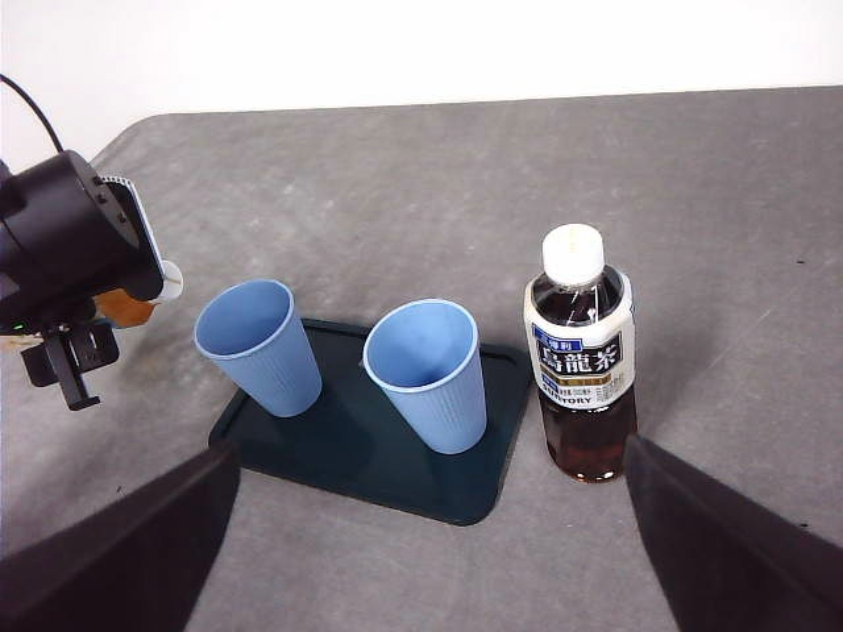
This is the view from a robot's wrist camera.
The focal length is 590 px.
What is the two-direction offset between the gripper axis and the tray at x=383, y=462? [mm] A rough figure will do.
left by 39 mm and down by 214 mm
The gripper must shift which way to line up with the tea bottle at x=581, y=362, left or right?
right
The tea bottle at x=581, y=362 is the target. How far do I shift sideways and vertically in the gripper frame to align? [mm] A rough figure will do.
right by 83 mm and down by 73 mm
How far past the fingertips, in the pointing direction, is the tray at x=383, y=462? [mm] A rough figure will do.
299 mm
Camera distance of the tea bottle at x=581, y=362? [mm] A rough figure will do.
331 mm
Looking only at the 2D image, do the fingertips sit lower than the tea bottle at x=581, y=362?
yes
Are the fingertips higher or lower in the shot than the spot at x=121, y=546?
higher
